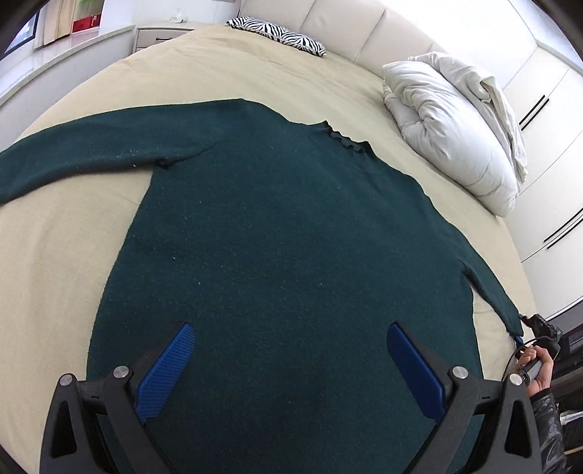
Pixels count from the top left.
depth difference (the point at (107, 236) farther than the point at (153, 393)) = 0.08 metres
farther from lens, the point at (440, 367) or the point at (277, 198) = The point at (277, 198)
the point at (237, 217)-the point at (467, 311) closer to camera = The point at (237, 217)
